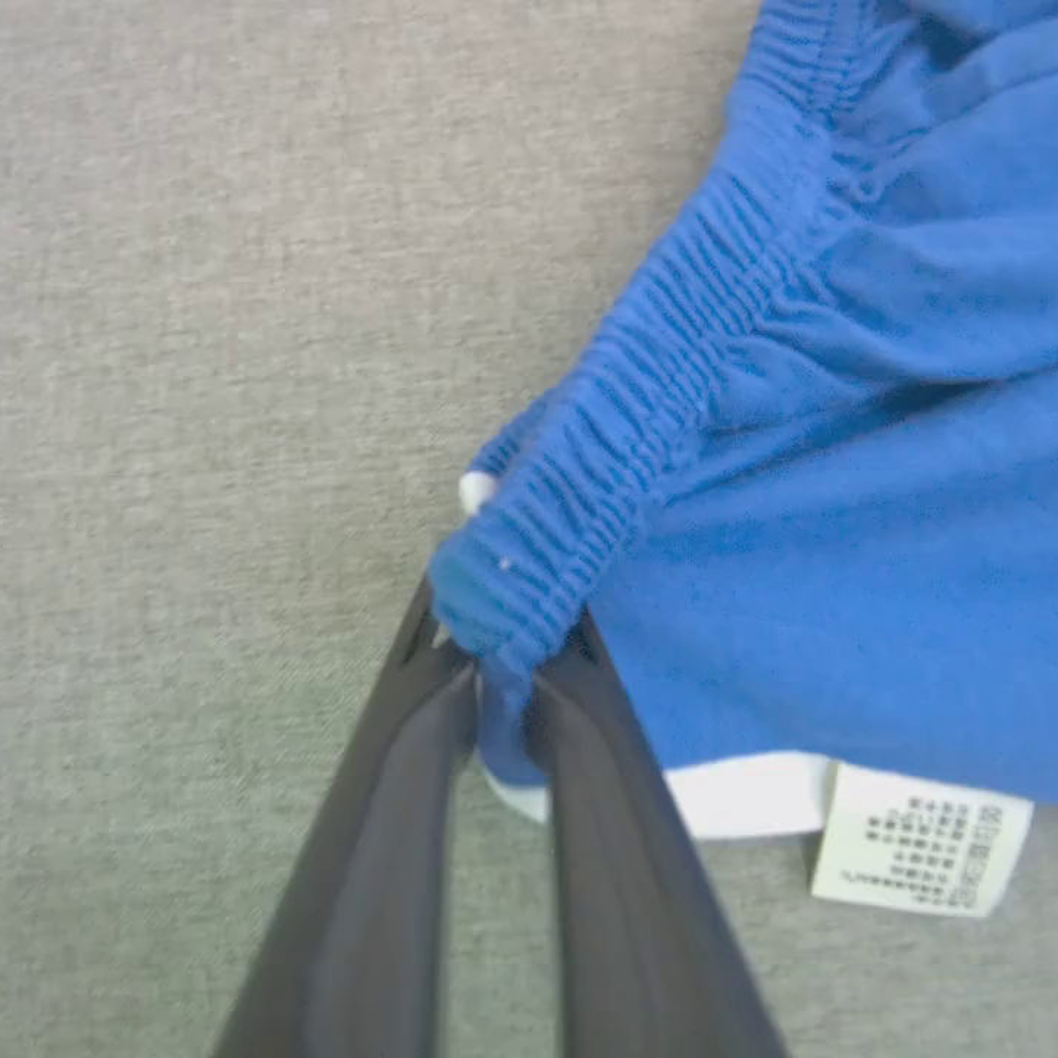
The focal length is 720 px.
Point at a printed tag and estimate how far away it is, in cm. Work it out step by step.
Position in the image: (922, 861)
Edges: (825, 829), (1014, 868)
Size in pixels = sqrt((1014 - 825)**2 + (868 - 829)**2) = 193 px
Real size ~ 3.0 cm
Depth = focal length * real size / size in pixels = 720 * 3.0 / 193 = 11.2 cm
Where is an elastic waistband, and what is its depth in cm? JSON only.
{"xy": [663, 369], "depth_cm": 11.4}
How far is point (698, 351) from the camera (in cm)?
11.8
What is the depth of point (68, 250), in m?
0.147
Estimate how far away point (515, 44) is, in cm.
15.4
